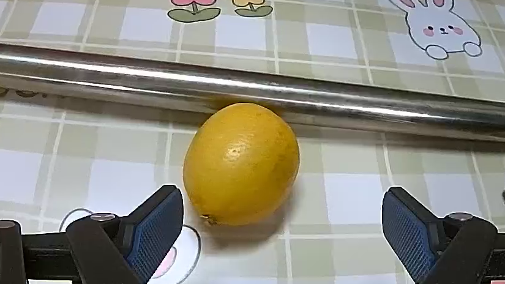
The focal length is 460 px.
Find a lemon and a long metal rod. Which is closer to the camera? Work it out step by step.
Lemon: pixel (243, 157), depth ~ 20.6 cm
Long metal rod: pixel (141, 82), depth ~ 25.1 cm
Comparison: 20.6 < 25.1
Closer: lemon
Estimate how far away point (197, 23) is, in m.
0.321
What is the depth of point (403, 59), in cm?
33.8
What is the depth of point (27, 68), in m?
0.241
